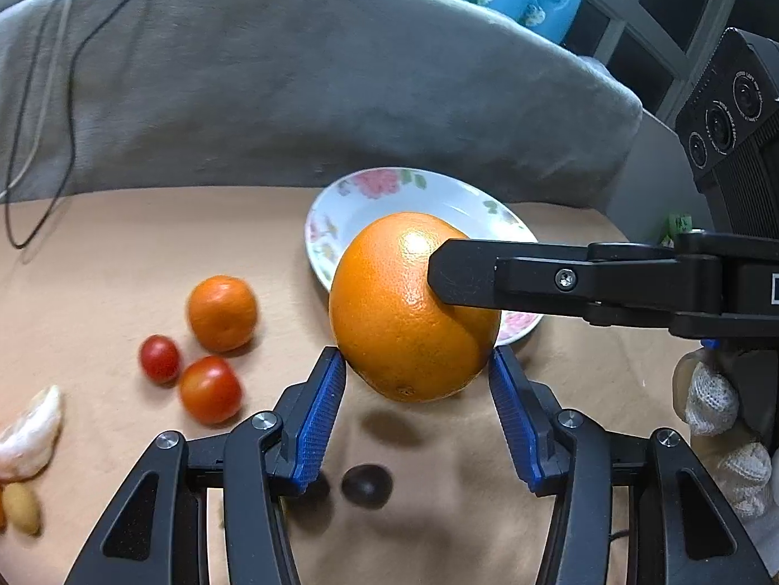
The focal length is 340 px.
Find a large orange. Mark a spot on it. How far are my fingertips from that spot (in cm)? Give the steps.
Where the fingertips would meet: at (416, 353), depth ≈ 13.1 cm
Large orange: at (416, 348), depth ≈ 9.9 cm
Ahead = object depth - fingertip depth = 9.9 - 13.1 = -3.2 cm
Right of the fingertips ≈ 0.0 cm
Down from the fingertips ≈ -1.0 cm
Total distance = √(ahead² + right² + down²) = √((-3.2)² + 0.0² + (-1.0)²) = 3.4 cm
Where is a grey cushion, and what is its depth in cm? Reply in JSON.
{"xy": [251, 70], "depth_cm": 20.0}
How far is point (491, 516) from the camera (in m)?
0.140
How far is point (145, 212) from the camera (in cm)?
20.7
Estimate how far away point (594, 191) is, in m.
0.418
